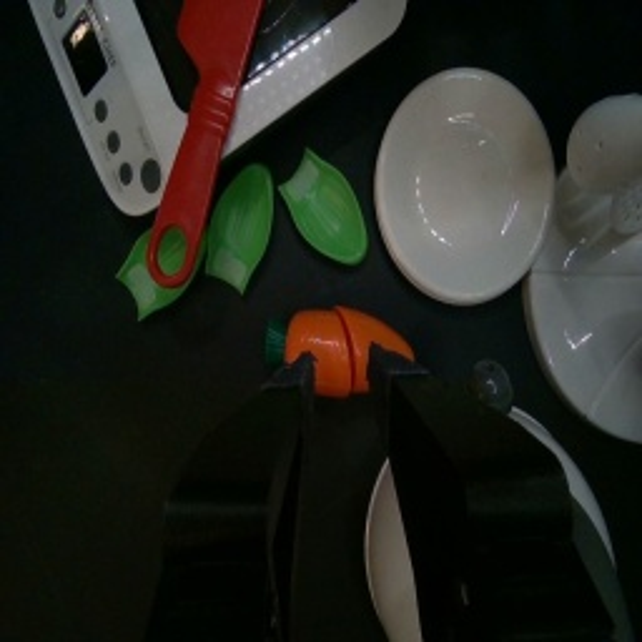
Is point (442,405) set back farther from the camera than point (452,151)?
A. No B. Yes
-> A
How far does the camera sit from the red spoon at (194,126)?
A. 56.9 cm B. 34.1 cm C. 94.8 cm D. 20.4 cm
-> D
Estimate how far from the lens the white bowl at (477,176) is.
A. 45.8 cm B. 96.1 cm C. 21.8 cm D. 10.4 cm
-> C
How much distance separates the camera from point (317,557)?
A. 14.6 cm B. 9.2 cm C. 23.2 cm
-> C
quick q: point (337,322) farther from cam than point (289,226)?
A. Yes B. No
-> B
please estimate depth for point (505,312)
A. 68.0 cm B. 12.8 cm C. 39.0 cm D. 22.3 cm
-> D
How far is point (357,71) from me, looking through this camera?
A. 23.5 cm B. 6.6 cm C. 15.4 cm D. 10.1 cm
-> A
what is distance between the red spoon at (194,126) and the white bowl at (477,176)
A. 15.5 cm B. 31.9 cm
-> A
